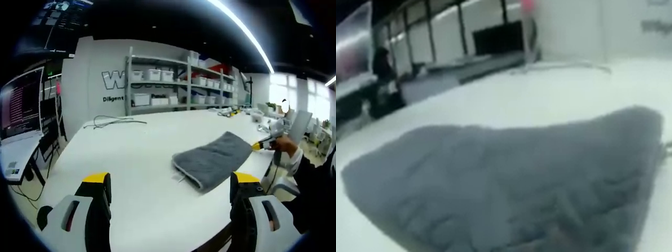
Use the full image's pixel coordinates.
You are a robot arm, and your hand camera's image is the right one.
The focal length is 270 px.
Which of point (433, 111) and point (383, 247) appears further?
point (433, 111)

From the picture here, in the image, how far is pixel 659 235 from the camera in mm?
138

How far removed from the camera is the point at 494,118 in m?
0.486

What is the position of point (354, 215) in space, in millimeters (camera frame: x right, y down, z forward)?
(-176, 89, 267)

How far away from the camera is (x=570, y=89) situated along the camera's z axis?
59.0 cm

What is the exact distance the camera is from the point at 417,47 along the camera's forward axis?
5333 mm

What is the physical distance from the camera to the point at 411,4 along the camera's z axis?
199.83 inches

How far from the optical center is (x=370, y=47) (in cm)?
76.4

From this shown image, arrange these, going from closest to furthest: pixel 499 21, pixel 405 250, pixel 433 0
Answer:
pixel 405 250 < pixel 499 21 < pixel 433 0

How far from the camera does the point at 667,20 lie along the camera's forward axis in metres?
2.193

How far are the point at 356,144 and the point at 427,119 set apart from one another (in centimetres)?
20.0

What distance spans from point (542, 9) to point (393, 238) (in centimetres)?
299.5

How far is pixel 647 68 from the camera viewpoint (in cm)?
75.7

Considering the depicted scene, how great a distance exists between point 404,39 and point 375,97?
17.299 ft

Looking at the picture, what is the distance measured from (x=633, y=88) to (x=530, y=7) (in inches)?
102.24

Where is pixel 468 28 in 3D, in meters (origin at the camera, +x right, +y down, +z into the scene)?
(-0.677, -1.639, 4.482)

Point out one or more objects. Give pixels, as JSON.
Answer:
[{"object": "folded grey towel", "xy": [516, 200]}]

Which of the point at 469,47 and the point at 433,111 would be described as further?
the point at 469,47
